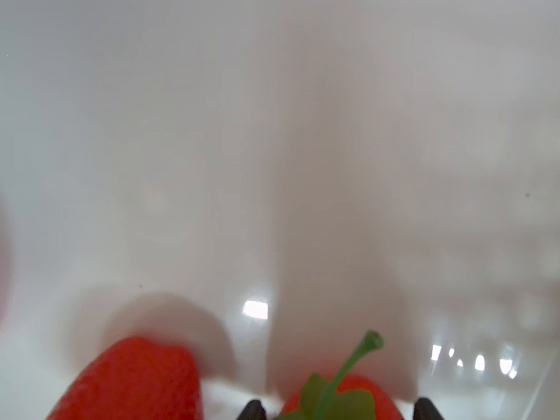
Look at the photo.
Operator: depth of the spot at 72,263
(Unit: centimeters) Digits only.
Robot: 10.6
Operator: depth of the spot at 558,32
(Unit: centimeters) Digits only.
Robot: 6.4
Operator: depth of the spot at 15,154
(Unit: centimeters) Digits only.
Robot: 9.9
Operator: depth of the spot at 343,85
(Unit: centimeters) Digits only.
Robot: 7.8
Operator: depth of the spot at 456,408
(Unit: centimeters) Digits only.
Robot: 9.2
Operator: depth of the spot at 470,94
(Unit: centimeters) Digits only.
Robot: 7.2
